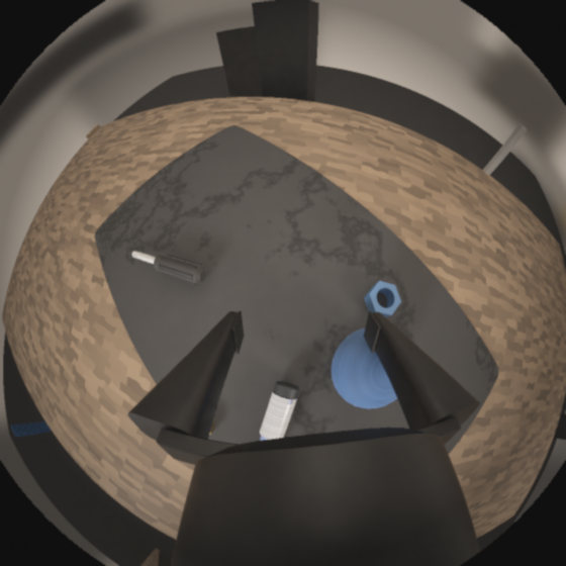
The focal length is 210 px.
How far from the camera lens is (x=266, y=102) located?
273mm

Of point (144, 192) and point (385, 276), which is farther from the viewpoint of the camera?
point (144, 192)

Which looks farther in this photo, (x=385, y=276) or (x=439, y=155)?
(x=439, y=155)

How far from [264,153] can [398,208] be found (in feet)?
0.566

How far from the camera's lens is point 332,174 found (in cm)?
21.0

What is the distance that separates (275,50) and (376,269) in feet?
5.636

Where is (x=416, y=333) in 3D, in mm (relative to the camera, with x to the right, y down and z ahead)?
(120, 45, 155)

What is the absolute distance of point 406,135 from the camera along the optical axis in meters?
0.240

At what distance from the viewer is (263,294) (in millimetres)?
171

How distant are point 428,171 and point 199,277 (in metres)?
0.320

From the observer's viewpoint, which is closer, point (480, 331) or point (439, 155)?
point (480, 331)

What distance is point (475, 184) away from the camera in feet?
0.694

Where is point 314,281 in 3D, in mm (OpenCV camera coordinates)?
(27, -1, 172)

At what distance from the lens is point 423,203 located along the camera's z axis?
0.646ft

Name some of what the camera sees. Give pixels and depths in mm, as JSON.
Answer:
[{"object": "ball", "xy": [361, 374], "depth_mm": 102}, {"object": "nut", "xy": [389, 295], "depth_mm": 160}, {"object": "marker", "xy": [279, 410], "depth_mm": 127}]

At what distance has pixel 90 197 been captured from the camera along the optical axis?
0.771 ft

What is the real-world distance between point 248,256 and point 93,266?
21.9 cm

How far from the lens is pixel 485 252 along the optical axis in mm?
177
